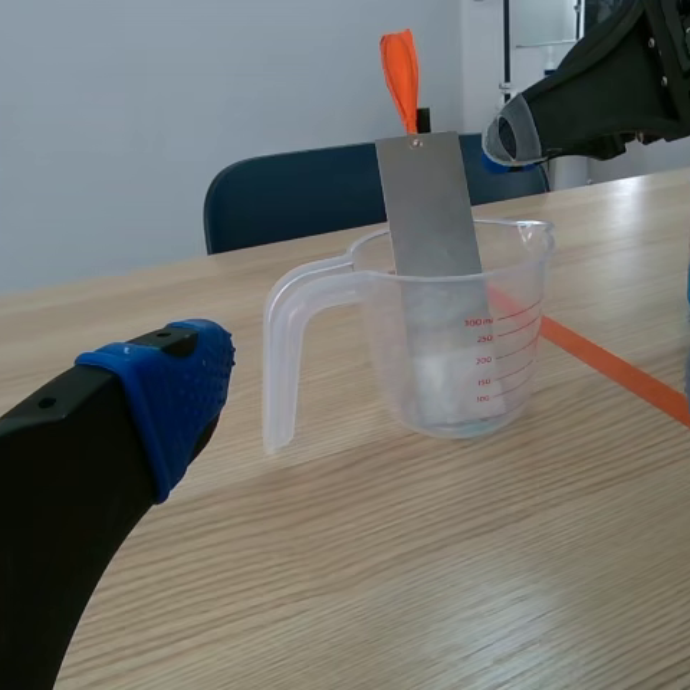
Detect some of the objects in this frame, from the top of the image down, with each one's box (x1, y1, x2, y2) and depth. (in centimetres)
dark blue chair: [204, 135, 549, 254]; 67.8 cm
clear plastic measuring cup: [263, 221, 555, 451]; 23.4 cm

